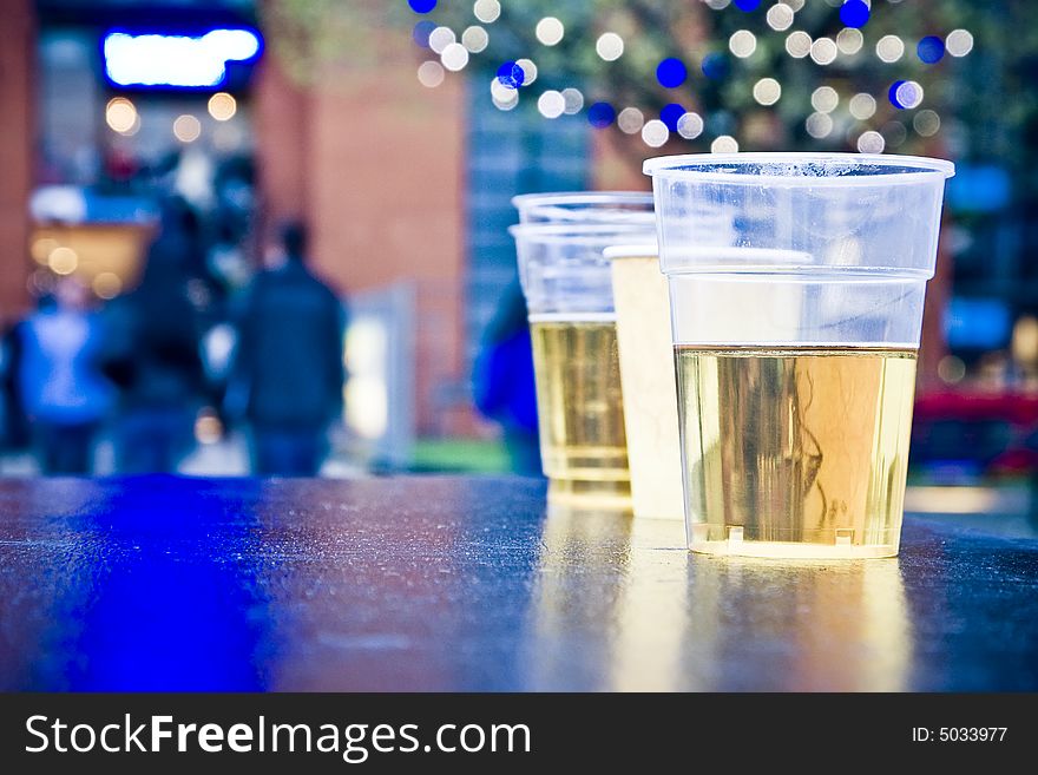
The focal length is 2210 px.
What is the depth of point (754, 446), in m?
0.65
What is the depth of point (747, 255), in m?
0.65
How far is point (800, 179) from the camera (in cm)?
64.8
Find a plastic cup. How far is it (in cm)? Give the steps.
Location: (796, 341)
Edge pixels: (793, 553), (800, 153)
Apparent size = sqrt((800 - 793)^2 + (553 - 153)^2) = 400 px
Real size: about 11.8 cm
Distance = focal length * real size / apparent size = 2210 * 11.8 / 400 = 65.2 cm
